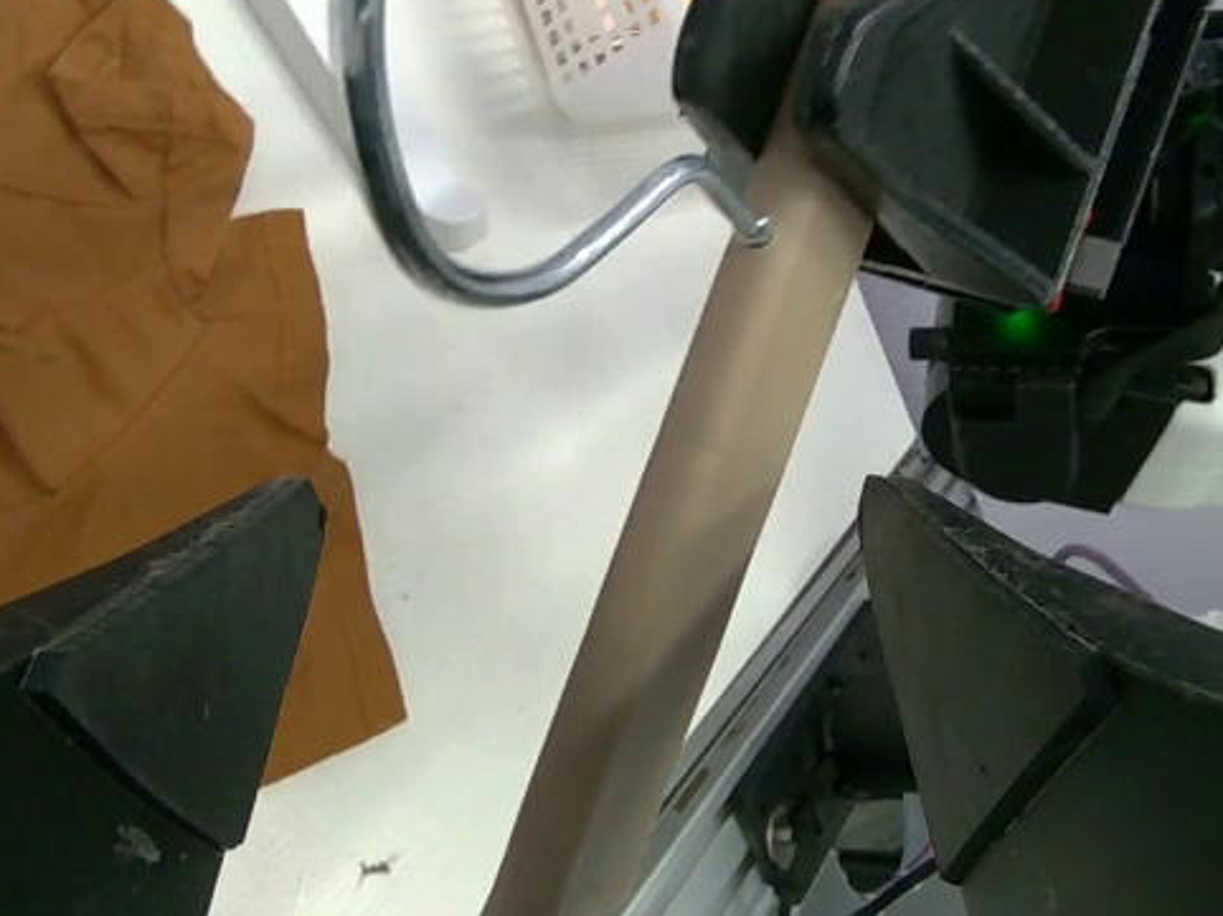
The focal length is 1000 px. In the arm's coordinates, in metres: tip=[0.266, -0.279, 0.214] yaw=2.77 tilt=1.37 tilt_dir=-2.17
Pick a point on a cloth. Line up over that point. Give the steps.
Cloth: pixel (64, 359)
Where the gripper would land: (587, 492)
Error right in the picture ≈ -0.018 m
Error up in the picture ≈ 0.074 m
Picture right, in the arm's axes = (cos(yaw), sin(yaw)) = (cos(2.77), sin(2.77)) = (-0.932, 0.363)
Picture up, in the arm's axes = (-sin(yaw), cos(yaw)) = (-0.363, -0.932)
Move = error right · picture right + error up · picture up = -0.018 · (-0.932, 0.363) + 0.074 · (-0.363, -0.932) = (-0.010, -0.076) m
Target = tip + move = (0.266, -0.279) + (-0.010, -0.076) = (0.256, -0.355) m
Length of the move = √((-0.010)² + (-0.076)²) = 0.077 m
Lined up before the move (within 0.02 m)? 0.077 ≥ 0.02, so no
